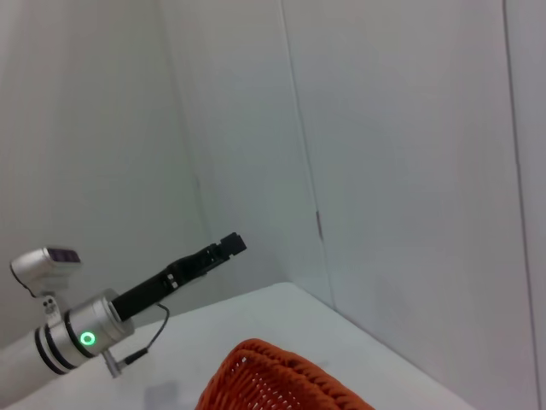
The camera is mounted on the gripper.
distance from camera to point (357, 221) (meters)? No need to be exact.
0.67 m
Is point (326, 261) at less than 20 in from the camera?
no
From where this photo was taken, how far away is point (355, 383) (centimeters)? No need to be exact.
63 cm
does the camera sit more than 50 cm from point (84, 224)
yes
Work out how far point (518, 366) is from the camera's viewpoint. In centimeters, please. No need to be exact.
46 cm
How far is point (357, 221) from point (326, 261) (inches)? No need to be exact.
6 in
